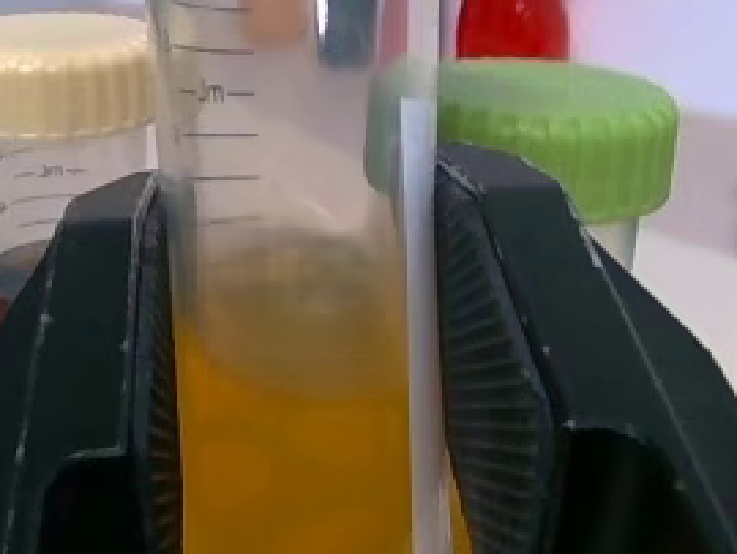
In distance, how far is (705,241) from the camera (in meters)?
0.430

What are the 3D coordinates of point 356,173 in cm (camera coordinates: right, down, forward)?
(-0.1, -0.8, 8.7)

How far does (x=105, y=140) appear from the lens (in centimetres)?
14.9

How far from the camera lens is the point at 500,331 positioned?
0.074m

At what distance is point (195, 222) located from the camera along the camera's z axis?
0.092 metres

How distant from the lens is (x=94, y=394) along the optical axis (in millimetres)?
67

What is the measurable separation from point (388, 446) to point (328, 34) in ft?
0.115

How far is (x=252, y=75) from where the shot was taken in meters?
0.086

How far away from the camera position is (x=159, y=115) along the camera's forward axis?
0.096 metres

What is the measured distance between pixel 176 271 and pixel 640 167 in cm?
4.8

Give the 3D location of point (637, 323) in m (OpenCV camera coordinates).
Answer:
(0.017, 0.003, 0.074)

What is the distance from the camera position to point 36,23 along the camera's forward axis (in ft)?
0.517

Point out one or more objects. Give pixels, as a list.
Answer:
- yellow tube [293,350]

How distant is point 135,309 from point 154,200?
0.024 meters
